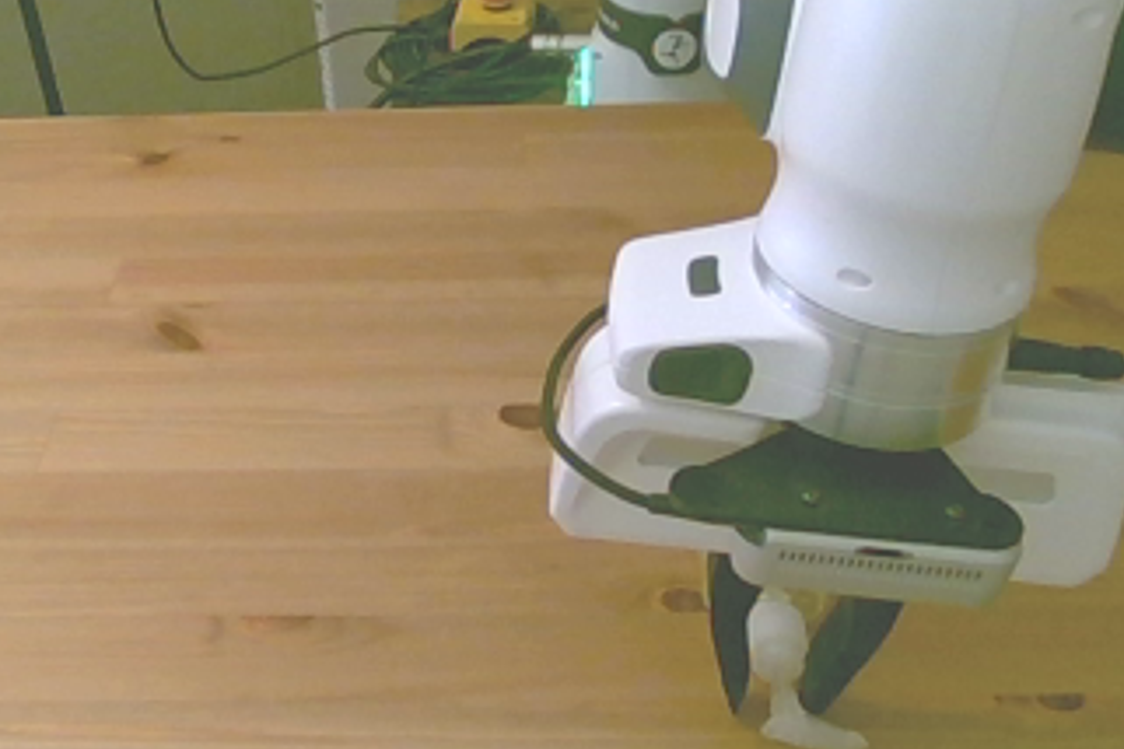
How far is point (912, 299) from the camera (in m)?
0.40
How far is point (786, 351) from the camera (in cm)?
42.2
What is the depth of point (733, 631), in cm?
52.3
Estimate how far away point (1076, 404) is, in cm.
45.6
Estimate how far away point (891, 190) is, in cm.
38.6
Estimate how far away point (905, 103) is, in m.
0.37
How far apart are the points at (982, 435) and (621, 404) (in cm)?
12.0
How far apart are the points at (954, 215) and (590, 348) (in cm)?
14.2
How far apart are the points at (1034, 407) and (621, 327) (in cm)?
14.1
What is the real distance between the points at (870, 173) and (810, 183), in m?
0.03
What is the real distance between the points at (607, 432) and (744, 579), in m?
0.09
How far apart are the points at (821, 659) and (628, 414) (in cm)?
15.9
